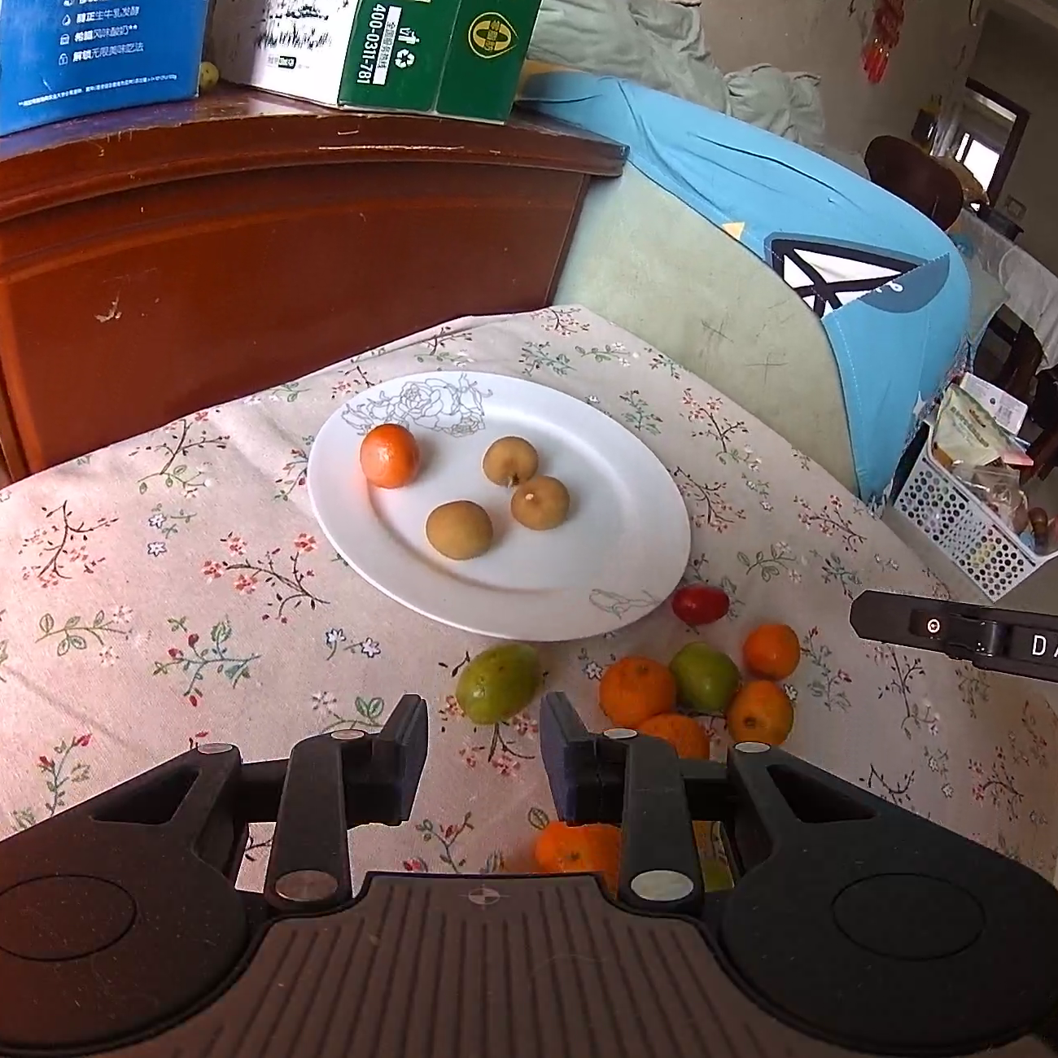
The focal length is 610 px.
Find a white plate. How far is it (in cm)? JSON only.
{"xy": [567, 587], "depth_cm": 28.5}
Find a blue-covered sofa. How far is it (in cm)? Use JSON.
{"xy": [771, 212], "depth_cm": 35.6}
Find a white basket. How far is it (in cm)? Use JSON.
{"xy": [966, 522], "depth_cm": 97.8}
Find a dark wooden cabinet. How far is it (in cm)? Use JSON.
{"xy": [258, 269], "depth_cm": 29.7}
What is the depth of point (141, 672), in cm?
21.0
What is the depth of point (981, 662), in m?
0.140
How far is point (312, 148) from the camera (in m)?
0.248
